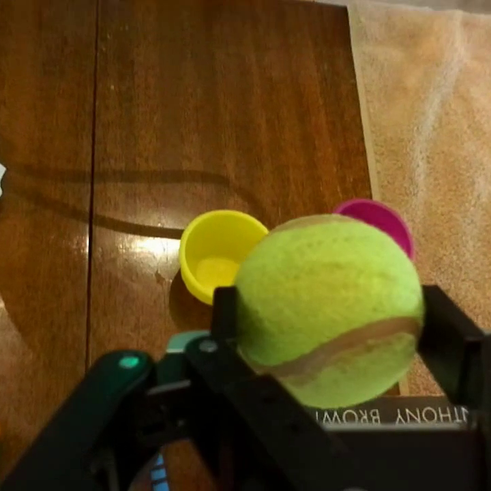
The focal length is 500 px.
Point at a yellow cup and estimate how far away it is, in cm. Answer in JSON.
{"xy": [214, 262], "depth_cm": 32.0}
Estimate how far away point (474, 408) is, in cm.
12.1
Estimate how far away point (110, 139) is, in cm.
34.3
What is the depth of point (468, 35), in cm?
47.6
